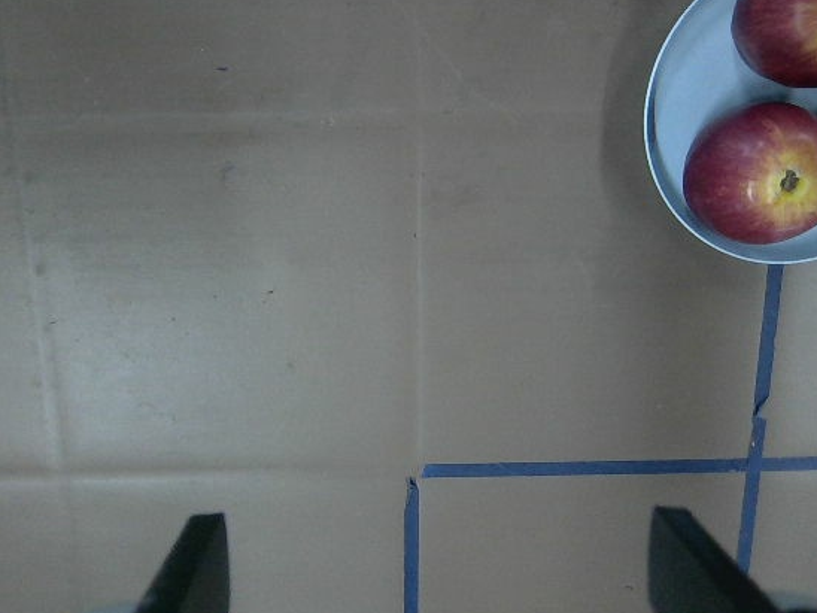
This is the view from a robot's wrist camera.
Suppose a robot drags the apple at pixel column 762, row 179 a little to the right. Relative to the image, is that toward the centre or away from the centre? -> away from the centre
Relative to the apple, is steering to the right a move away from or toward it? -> toward
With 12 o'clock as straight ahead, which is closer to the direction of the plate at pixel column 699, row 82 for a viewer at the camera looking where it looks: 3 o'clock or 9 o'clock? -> 3 o'clock
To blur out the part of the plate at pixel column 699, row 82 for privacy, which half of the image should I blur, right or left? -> right
